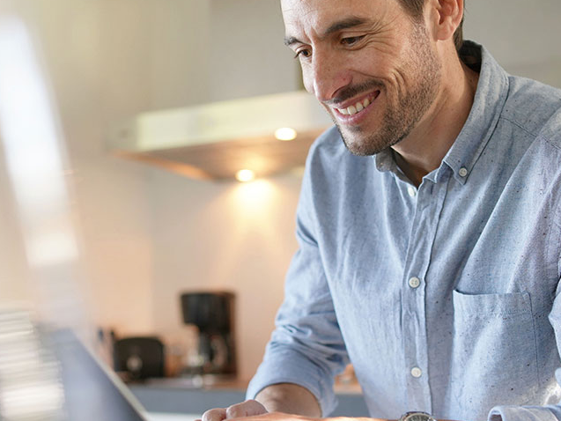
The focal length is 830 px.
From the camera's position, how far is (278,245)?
3.25 m

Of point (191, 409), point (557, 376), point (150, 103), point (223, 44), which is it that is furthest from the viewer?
point (150, 103)

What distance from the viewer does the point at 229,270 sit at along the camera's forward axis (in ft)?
11.0

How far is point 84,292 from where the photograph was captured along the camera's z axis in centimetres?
306

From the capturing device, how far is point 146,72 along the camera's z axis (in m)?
3.51

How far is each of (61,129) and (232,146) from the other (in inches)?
27.4

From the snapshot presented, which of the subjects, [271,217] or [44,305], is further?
[271,217]

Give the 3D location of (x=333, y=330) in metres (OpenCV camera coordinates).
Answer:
(0.07, 0.17, 1.16)

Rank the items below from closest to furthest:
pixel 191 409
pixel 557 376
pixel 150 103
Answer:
1. pixel 557 376
2. pixel 191 409
3. pixel 150 103

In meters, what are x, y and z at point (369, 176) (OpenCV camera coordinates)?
(0.12, -0.05, 1.15)

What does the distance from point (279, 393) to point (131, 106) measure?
2.56 metres

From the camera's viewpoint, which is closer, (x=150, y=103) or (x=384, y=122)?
(x=384, y=122)

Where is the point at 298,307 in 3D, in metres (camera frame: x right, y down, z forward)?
(0.03, 0.14, 1.17)

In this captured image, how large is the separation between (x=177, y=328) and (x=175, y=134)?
40.0 inches

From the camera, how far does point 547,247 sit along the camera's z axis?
0.88m

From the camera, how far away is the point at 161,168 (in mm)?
3520

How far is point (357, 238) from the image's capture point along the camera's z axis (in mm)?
1104

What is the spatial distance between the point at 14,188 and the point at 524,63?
56.7 inches

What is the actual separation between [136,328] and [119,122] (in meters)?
0.93

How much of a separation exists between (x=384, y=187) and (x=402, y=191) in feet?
0.09

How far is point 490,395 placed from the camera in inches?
37.5

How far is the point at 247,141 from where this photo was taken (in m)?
2.71
